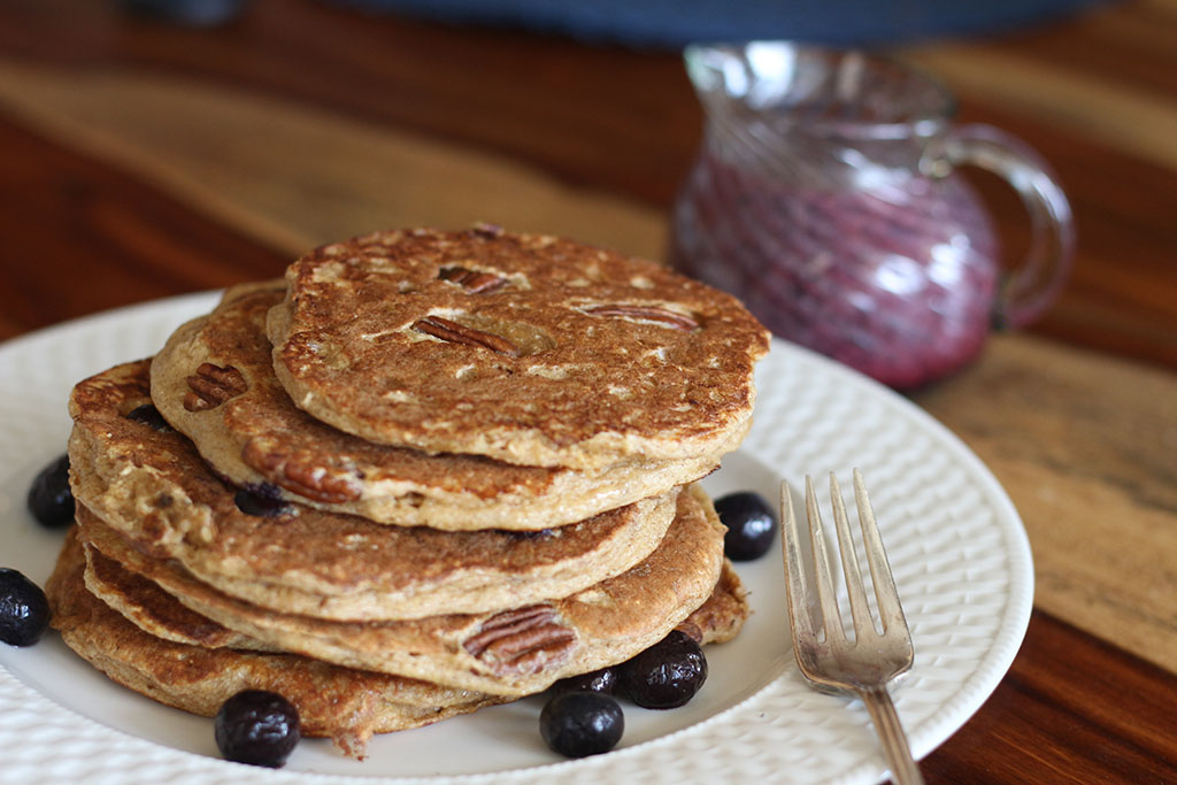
**how long is the thing, the glass pitcher @ (x=859, y=210)
(in centimetres) Number only.**
10.4

**how long is the thing, the pancake @ (x=212, y=633)
(in centimetres) Number only.**
11.3

**how long is the thing, the golden brown pancake @ (x=478, y=637)
(in centimetres) Number only.**
10.5

**How wide does the hand have to open to take the blueberry @ (x=256, y=729)? (in centimetres) Number only.**
1.4

**Q: distance between the glass pitcher @ (x=859, y=210) and the pecan half @ (x=300, y=472)? (in centimetres) Number only.**
19.0

